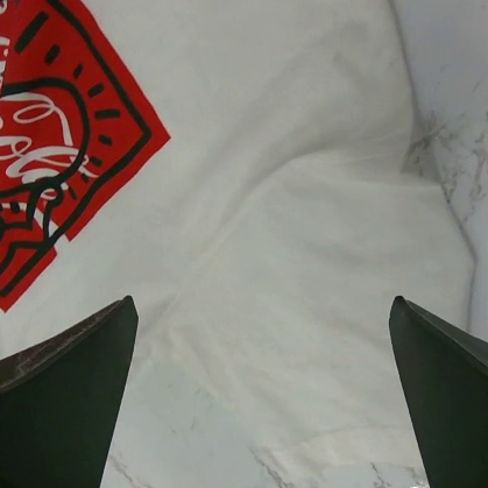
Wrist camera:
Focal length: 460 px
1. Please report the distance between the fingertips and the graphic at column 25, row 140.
Roughly 0.288 m
